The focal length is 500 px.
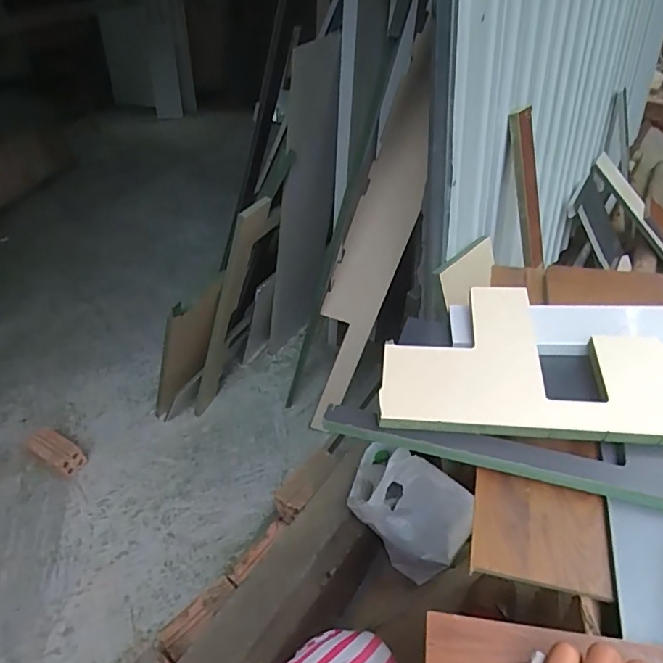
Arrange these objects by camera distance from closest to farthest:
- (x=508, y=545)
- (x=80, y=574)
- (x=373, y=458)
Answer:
(x=508, y=545) → (x=373, y=458) → (x=80, y=574)

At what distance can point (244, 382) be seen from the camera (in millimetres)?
1718

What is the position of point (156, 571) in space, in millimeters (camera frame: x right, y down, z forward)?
(-424, 581, 1221)

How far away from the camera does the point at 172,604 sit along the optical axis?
1155 mm

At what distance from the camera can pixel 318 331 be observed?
158.7 cm

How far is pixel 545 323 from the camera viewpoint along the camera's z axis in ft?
1.893

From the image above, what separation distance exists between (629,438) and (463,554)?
1.969ft

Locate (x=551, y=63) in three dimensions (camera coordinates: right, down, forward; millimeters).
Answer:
(473, -575, 1083)

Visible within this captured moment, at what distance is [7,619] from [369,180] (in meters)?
1.350

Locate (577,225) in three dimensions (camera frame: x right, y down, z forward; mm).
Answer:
(900, -389, 1848)

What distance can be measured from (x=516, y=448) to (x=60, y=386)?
1746mm

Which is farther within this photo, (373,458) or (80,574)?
(80,574)

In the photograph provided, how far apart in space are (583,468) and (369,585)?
0.636 meters

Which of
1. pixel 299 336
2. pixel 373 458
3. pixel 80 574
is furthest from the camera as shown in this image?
pixel 299 336

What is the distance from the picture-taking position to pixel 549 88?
112.3cm

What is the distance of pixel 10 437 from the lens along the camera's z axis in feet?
5.376

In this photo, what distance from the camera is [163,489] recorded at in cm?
140.4

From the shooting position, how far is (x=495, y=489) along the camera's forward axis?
1.557ft

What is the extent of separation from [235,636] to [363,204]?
0.932 meters

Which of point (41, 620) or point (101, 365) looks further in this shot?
point (101, 365)

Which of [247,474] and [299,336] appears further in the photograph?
[299,336]

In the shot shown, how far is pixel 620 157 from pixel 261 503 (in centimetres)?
196.5

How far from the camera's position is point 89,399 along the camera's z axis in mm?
1743
